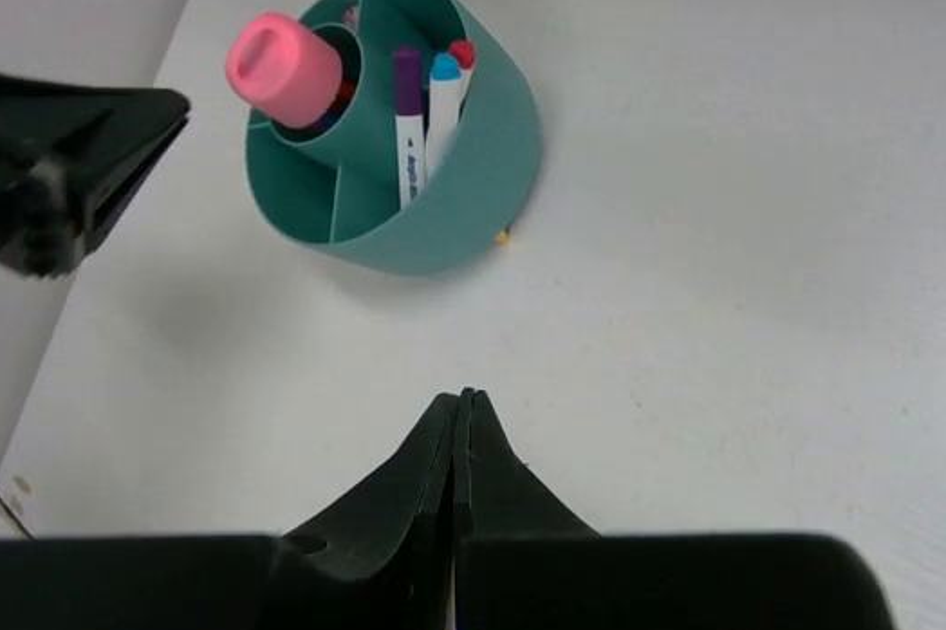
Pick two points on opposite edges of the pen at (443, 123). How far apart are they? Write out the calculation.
Actual size ≈ 4.7 cm
Opposite edges: (441, 162), (447, 55)
Size in pixels = √((447 - 441)² + (162 - 55)²) = 107 px
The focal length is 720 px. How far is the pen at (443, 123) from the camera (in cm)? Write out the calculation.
Distance = focal length × actual size / size in pixels = 720 × 4.7 / 107 = 31.6 cm
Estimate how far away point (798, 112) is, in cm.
33.7
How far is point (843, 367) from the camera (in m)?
0.31
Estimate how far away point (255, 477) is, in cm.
47.4
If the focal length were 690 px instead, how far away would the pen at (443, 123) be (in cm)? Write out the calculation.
Distance = focal length × actual size / size in pixels = 690 × 4.7 / 107 = 30.3 cm
